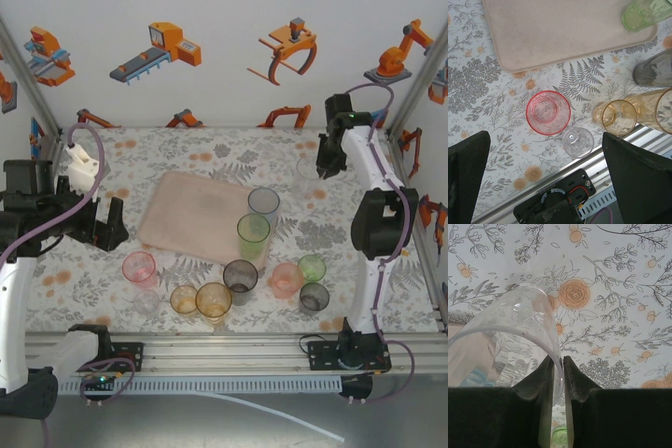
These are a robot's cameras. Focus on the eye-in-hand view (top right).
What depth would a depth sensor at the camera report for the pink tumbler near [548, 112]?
Estimated at 16.8 inches.
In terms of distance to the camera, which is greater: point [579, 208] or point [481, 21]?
Point [579, 208] is the farther one.
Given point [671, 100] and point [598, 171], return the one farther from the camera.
It's point [598, 171].
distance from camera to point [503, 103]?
The depth is 16.1 inches.
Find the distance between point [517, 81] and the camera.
I'd estimate 16.2 inches.
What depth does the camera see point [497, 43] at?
About 15.6 inches from the camera.
